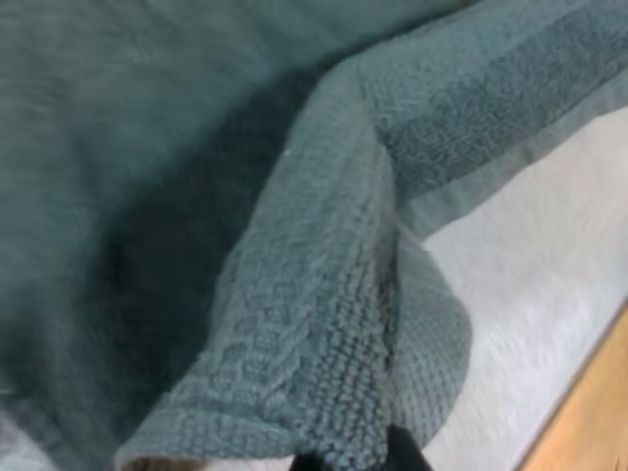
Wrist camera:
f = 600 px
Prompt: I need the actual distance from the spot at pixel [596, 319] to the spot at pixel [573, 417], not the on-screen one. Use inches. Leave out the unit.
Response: 2.5

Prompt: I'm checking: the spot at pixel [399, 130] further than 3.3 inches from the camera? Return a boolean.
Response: true

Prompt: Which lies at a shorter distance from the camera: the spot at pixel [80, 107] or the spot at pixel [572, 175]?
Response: spot at pixel [80, 107]

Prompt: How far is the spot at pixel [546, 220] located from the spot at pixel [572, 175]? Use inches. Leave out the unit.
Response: 1.6

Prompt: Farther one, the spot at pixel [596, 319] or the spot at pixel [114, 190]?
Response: spot at pixel [596, 319]

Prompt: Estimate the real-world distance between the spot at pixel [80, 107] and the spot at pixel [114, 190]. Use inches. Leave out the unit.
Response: 0.9

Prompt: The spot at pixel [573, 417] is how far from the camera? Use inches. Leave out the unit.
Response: 14.1

